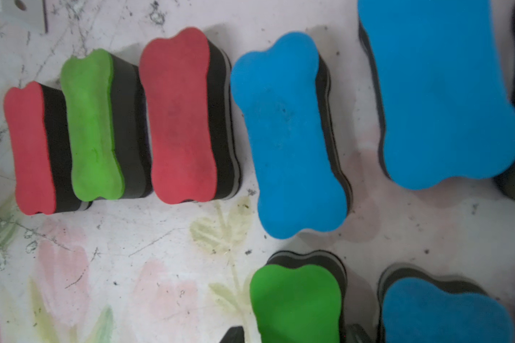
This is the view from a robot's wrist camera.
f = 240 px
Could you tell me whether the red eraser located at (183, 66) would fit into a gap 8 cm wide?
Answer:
yes
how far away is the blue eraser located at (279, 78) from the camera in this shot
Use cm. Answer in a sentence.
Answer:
The blue eraser located at (279, 78) sits about 9.3 cm away.
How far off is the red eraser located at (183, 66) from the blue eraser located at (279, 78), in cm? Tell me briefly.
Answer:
4.7 cm
